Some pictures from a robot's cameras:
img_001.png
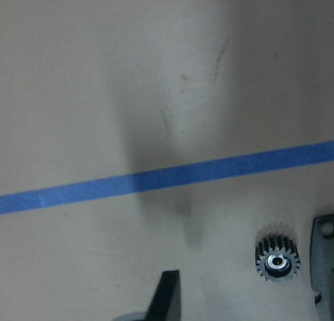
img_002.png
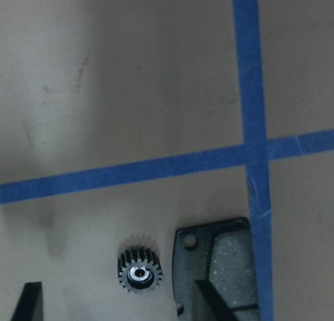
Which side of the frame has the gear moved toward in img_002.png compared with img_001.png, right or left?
Left.

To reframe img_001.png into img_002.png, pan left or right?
Right.

